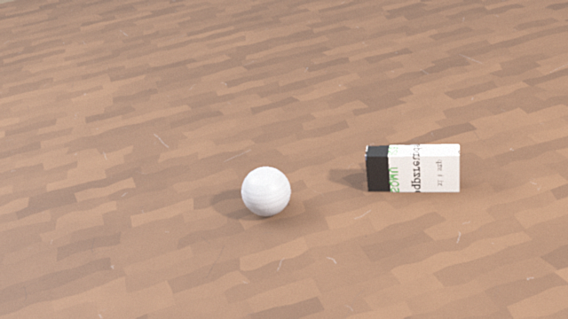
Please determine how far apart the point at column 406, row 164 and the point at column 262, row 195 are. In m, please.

0.12 meters.

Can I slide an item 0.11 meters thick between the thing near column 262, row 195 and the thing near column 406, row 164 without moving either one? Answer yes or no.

No.

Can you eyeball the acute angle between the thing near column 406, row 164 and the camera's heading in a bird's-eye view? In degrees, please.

74°.

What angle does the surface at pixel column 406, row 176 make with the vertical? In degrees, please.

0°.

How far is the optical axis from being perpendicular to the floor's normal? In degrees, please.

31°.

